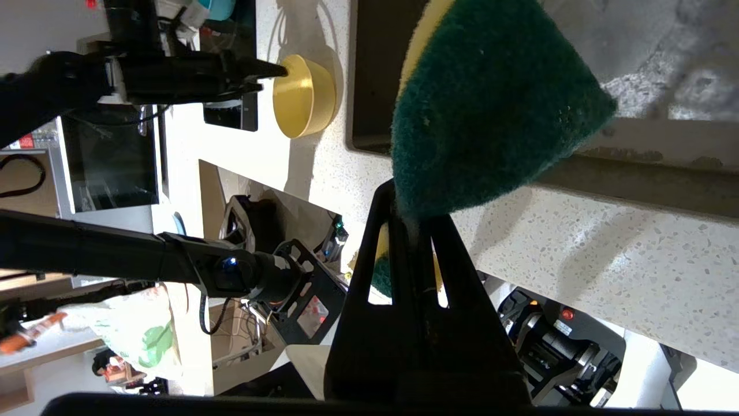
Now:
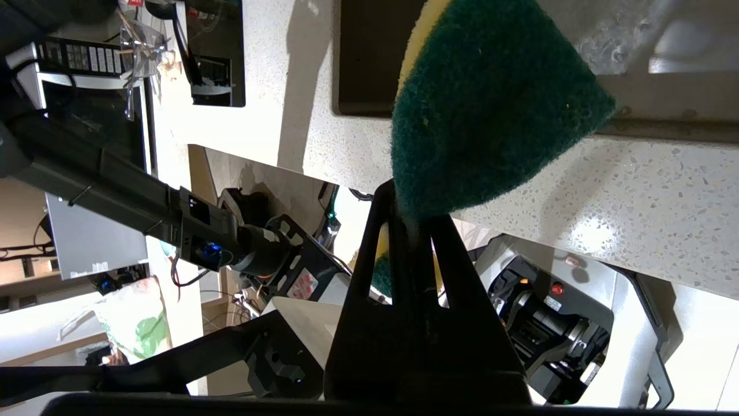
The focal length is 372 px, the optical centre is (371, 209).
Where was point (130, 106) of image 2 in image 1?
[143, 121]
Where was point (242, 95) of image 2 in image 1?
[254, 120]
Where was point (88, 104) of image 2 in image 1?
[103, 115]
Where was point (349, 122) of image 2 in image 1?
[363, 158]
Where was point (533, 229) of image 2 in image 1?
[550, 287]
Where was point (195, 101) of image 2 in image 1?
[207, 120]
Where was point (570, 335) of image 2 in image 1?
[580, 360]
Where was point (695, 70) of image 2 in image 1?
[718, 120]
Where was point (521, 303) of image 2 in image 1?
[530, 324]
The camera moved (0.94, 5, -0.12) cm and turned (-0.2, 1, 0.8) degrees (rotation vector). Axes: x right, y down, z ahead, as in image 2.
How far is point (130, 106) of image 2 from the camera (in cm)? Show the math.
In image 1: (143, 121)
Lens distortion: small
With the camera's turn undone = (143, 121) rotated by (0.2, -1, -0.8) degrees = (133, 122)
Parallax in y = 122 − 106 = 16 px
Pixels from centre = 122 − 209 = -87 px
Depth = (focal length × move down − pixels from centre × move ahead) / parallax = (372 × 5 − (-87) × (-0.12)) / 16 = (1860 − 10.44) / 16 = 1849.56 / 16 = 115.6 cm
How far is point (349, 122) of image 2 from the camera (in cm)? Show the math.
In image 1: (363, 158)
Lens distortion: small
With the camera's turn undone = (363, 158) rotated by (0.2, -1, -0.8) degrees = (356, 157)
Parallax in y = 157 − 122 = 35 px
Pixels from centre = 157 − 209 = -52 px
Depth = (focal length × move down − pixels from centre × move ahead) / parallax = (372 × 5 − (-52) × (-0.12)) / 35 = (1860 − 6.24) / 35 = 1853.76 / 35 = 53.0 cm
